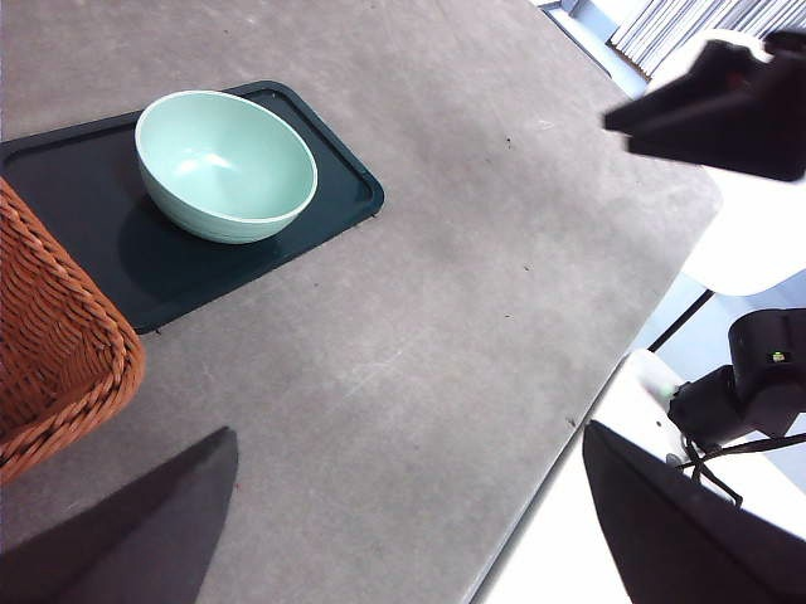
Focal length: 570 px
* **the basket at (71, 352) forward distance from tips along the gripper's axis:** 0.168 meters
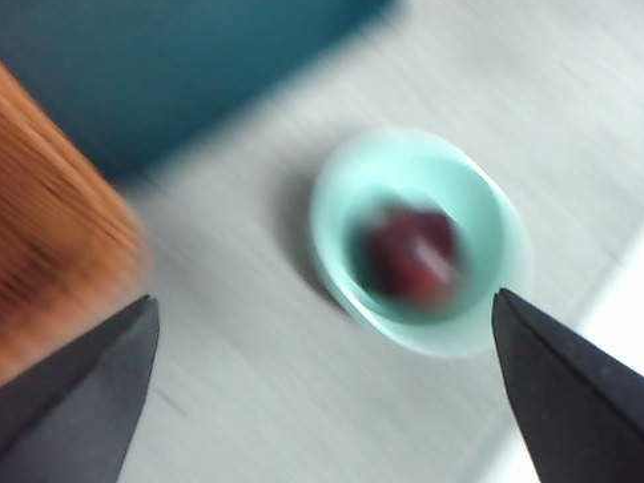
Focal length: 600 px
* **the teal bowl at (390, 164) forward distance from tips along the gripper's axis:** 0.281 meters
